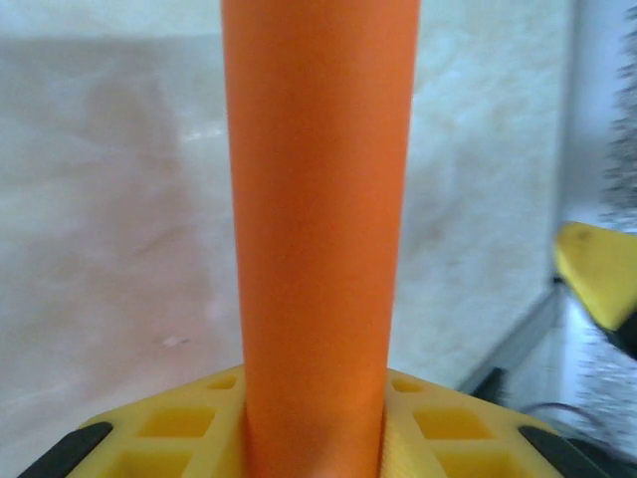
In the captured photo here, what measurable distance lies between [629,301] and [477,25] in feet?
0.727

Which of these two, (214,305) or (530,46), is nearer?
(214,305)

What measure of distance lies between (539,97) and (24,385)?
47.6cm

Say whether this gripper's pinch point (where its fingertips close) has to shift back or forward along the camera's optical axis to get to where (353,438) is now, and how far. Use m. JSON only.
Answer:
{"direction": "back", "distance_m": 0.026}

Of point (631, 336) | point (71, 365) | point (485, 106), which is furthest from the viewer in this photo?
point (485, 106)

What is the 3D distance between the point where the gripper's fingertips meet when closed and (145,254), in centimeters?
10.1

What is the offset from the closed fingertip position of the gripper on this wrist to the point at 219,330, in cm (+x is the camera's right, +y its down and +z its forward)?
(-4.6, 0.9, 9.8)

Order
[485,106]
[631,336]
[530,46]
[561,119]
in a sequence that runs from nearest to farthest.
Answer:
[631,336]
[485,106]
[530,46]
[561,119]

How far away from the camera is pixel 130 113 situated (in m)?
0.148

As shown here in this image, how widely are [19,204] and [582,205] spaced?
604mm

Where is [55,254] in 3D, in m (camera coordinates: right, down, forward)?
(-0.092, 0.004, 0.139)

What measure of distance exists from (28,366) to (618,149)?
23.70 inches

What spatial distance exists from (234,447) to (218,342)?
133 millimetres

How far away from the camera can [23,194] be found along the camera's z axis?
0.130 meters

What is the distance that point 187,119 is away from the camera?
0.163m

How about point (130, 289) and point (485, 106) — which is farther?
point (485, 106)

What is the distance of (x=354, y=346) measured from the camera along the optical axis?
62 mm

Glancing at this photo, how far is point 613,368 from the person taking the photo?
1.846 feet

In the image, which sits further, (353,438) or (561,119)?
(561,119)

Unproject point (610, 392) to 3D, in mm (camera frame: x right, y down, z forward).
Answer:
(445, 224, 577)

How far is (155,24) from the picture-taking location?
14.8 cm

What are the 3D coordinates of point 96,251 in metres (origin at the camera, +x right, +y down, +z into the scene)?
(-0.082, 0.003, 0.148)

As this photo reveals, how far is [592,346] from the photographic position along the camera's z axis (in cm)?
57.5

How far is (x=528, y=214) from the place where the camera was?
438mm

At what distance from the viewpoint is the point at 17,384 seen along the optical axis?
139mm

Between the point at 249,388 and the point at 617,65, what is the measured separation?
0.572m

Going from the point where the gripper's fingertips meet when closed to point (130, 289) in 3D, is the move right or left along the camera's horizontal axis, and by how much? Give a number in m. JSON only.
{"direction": "left", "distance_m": 0.075}
